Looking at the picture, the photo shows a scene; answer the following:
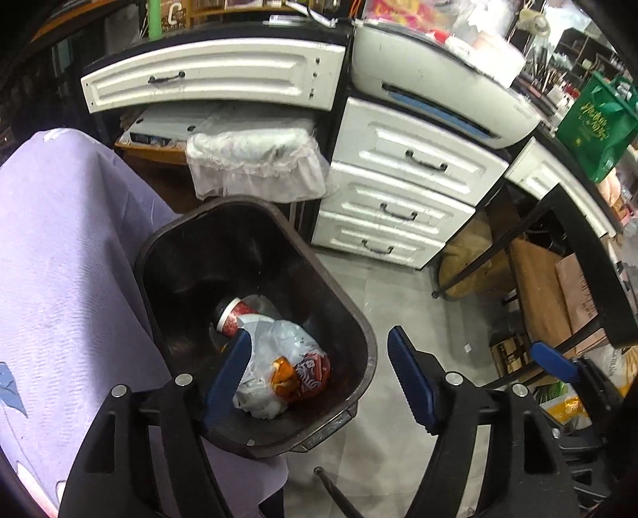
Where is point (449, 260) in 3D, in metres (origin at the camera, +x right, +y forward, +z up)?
(0.482, 0.825, 0.025)

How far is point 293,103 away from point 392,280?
0.71 meters

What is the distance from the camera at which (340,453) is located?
23.32 inches

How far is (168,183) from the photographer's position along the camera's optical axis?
703 mm

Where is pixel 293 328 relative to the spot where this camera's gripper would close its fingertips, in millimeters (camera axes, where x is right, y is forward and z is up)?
(-38, 216, -54)

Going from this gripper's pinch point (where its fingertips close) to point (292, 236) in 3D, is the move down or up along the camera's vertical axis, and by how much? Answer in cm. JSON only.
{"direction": "up", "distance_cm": 7.2}

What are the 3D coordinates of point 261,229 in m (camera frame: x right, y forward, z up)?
(-0.082, 0.338, 0.054)

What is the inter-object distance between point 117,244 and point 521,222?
76.0 centimetres

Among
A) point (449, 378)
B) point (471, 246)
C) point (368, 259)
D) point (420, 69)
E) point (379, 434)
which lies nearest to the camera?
point (449, 378)

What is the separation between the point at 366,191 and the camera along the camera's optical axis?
609 millimetres

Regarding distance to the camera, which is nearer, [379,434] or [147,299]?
[147,299]

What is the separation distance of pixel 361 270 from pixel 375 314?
0.18m

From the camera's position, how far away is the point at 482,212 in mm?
877

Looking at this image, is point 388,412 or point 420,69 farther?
point 388,412

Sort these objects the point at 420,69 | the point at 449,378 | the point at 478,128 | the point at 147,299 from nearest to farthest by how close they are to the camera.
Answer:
the point at 449,378 → the point at 147,299 → the point at 420,69 → the point at 478,128

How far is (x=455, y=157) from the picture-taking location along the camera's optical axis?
18.38 inches

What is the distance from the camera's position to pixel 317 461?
570 mm

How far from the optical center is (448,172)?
508 mm

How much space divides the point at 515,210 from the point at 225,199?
0.98 m

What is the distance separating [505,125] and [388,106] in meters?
0.26

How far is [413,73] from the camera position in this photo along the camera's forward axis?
304 millimetres

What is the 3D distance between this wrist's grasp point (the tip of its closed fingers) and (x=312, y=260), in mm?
158

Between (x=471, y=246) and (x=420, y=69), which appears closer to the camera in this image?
(x=420, y=69)

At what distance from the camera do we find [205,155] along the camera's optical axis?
521mm

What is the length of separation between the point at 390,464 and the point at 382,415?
0.618ft

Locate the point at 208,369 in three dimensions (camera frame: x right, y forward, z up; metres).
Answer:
(-0.042, 0.080, -0.038)

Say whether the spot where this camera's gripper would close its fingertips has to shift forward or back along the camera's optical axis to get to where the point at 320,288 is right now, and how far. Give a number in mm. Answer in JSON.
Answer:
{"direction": "forward", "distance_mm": 158}
